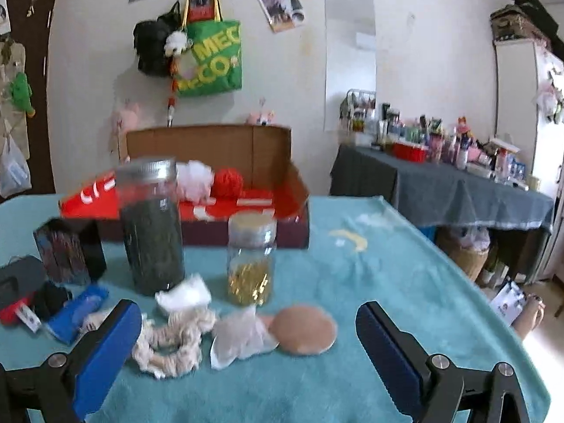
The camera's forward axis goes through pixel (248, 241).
Give me the signed offset of the red ball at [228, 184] from the camera along each of the axes x forward, y left, z up, in cm. (49.8, 3.5, 8.0)
Write the position of the dark-filled jar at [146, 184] relative to the camera as x, y, z, in cm, using the axes x forward, y left, z up. (20.6, 8.2, 3.5)
